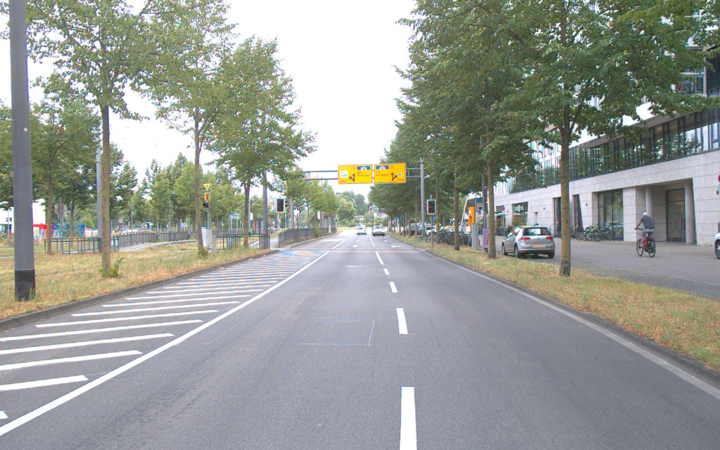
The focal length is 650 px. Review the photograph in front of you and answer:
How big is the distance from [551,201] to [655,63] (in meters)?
50.1

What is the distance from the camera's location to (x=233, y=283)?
17902 mm

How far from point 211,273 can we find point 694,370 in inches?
678

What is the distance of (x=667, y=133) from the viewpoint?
4354 cm

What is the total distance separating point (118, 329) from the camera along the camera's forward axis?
386 inches

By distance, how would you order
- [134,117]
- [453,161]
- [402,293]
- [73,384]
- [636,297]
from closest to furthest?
[73,384], [636,297], [402,293], [134,117], [453,161]

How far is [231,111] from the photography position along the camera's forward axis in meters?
24.8

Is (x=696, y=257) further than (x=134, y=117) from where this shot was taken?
Yes

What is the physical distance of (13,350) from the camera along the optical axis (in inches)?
323

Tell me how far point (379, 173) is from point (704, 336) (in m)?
54.2

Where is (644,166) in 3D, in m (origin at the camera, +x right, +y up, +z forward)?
(18.48, 3.60, 42.15)

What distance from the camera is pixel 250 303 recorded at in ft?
42.7

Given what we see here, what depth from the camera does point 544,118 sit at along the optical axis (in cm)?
1502

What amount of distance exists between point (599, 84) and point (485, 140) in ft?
45.6

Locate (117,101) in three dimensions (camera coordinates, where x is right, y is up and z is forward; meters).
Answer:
(-5.63, 2.73, 15.27)

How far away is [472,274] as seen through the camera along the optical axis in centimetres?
2059

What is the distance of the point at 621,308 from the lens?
1052 cm

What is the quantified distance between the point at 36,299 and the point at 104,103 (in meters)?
5.49

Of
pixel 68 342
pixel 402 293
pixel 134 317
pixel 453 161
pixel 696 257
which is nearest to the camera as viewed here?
pixel 68 342

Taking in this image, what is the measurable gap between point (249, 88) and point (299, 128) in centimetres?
853

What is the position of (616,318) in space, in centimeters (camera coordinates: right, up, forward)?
(387, -134, 980)

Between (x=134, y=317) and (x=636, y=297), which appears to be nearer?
(x=134, y=317)

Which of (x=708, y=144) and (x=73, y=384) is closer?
(x=73, y=384)
